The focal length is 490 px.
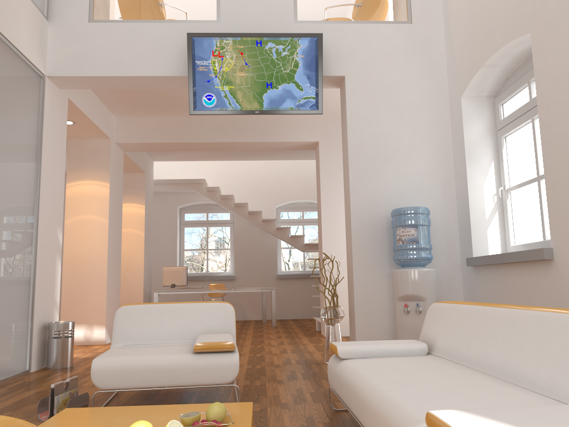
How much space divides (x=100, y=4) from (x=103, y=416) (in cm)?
448

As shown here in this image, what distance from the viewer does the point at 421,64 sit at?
17.6 feet

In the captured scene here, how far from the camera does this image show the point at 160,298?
1112 cm

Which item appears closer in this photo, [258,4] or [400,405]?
[400,405]

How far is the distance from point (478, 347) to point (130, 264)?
7.96 metres

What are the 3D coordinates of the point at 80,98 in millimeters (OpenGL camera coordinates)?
(-2542, 1433, -6152)

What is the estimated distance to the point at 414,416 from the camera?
1597mm

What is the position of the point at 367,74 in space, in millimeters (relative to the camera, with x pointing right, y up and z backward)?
(897, 1497, -5319)

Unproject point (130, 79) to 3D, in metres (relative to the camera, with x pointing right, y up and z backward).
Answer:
(-1.65, 1.44, -5.27)

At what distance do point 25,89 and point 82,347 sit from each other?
360cm

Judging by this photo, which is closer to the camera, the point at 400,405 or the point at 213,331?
the point at 400,405

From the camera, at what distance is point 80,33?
5235mm

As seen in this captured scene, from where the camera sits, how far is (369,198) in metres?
5.12

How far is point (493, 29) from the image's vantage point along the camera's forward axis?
4301 mm

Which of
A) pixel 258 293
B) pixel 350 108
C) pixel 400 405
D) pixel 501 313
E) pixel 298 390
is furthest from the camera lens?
pixel 258 293

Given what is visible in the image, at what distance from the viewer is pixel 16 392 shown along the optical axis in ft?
12.5

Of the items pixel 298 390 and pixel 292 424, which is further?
pixel 298 390

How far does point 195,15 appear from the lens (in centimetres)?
535

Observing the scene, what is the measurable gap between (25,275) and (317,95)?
337cm

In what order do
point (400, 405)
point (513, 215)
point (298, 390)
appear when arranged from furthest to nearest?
1. point (513, 215)
2. point (298, 390)
3. point (400, 405)

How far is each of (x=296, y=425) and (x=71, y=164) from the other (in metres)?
5.88

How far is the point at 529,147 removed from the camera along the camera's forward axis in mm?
4960

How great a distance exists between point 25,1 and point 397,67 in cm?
378
